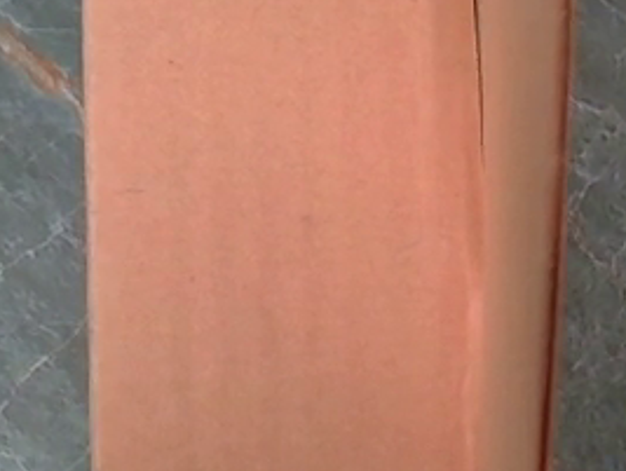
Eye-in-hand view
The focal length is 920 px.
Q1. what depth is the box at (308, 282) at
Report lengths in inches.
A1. 3.3

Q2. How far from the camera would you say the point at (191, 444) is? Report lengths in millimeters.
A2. 83

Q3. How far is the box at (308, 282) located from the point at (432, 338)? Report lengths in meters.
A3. 0.012

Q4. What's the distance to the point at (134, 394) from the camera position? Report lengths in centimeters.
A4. 8.4

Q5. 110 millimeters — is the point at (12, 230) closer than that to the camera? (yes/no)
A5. no

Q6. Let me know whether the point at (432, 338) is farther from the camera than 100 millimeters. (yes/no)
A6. no

